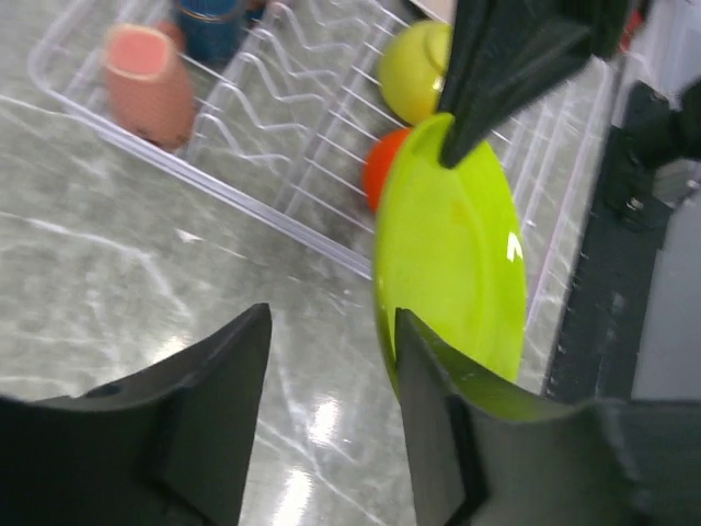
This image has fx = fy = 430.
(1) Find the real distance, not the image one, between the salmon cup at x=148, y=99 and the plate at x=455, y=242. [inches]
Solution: Around 9 inches.
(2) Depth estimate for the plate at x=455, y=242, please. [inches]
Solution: Around 9 inches.
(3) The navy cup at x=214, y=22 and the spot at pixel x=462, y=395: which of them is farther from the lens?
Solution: The navy cup at x=214, y=22.
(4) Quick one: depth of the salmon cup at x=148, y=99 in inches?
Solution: Around 12 inches.
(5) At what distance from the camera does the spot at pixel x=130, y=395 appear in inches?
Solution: Around 3 inches.
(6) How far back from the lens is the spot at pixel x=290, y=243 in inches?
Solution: Around 17 inches.
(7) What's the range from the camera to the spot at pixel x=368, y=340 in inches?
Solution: Around 17 inches.
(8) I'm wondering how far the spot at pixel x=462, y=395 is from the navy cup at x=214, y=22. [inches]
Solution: Around 15 inches.
